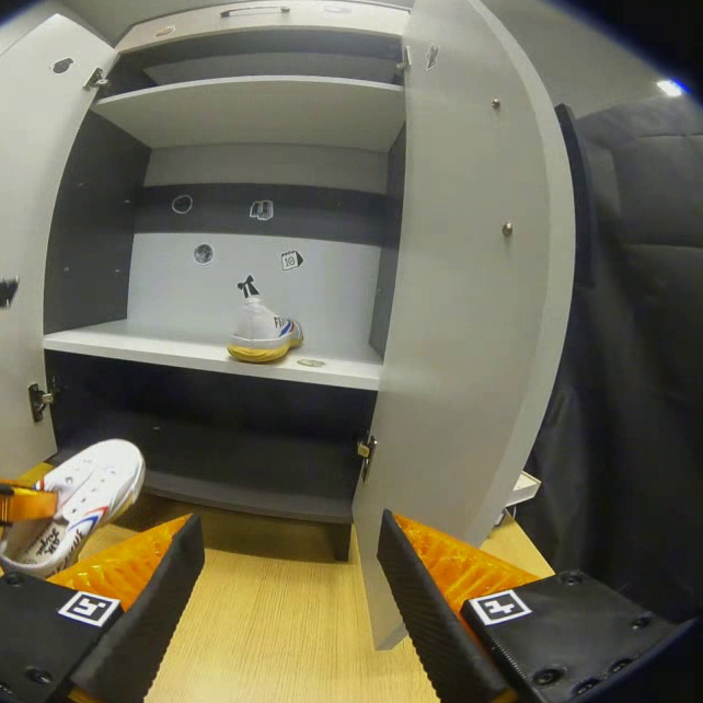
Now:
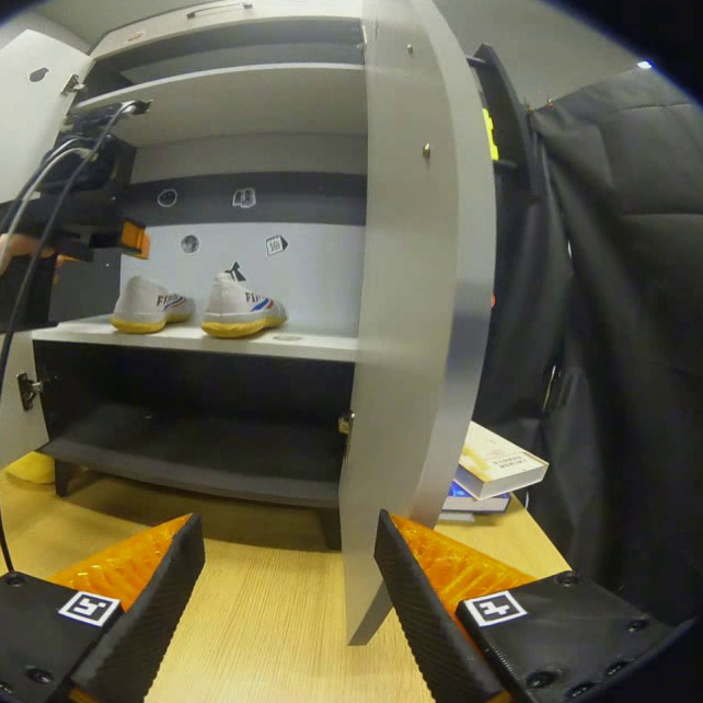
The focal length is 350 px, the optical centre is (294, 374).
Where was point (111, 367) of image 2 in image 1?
[120, 378]
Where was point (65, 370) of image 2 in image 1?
[73, 380]
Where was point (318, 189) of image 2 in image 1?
[336, 207]
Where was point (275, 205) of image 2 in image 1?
[292, 219]
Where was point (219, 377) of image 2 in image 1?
[227, 389]
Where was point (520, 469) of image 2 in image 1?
[514, 486]
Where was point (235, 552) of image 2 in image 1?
[248, 563]
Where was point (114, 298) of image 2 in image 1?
[123, 307]
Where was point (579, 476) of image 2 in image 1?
[566, 493]
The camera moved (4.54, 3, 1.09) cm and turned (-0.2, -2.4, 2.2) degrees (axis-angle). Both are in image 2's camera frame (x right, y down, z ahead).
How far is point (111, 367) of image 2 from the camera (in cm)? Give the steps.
In image 1: (120, 378)
Lens distortion: too large to triangulate
Depth: about 65.2 cm
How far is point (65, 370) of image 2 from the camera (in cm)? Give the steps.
In image 1: (73, 380)
Lens distortion: too large to triangulate
Depth: about 50.6 cm
